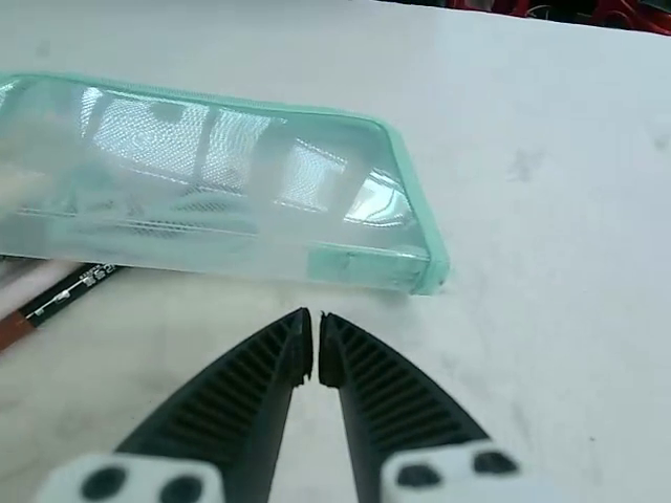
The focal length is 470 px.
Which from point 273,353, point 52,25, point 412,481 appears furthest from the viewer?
point 52,25

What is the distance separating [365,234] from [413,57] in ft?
0.614

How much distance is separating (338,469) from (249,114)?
0.662 ft

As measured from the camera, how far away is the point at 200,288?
0.704 ft

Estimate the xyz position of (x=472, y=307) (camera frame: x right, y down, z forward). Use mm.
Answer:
(61, 27, 228)

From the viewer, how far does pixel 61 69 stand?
0.293 meters

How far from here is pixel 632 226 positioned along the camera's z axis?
0.914 ft

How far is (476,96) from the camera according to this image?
33.9 cm

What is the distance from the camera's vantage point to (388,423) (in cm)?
9.0

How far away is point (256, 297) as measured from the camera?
0.216 metres

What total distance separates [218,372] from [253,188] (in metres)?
0.155

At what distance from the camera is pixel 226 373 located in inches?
4.15

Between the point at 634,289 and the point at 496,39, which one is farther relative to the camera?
the point at 496,39

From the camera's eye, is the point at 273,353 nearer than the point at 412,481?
No

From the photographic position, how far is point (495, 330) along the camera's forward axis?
223mm

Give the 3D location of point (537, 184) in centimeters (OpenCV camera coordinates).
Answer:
(11.7, -4.1, 29.0)

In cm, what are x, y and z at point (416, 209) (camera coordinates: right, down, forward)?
(3.8, -2.3, 25.4)

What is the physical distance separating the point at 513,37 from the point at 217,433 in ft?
1.352

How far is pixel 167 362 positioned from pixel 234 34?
253mm

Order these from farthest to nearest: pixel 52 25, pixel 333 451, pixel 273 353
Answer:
pixel 52 25 > pixel 333 451 > pixel 273 353

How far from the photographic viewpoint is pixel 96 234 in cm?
21.3

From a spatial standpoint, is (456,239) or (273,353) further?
(456,239)

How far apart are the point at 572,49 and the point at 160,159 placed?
1.143 ft
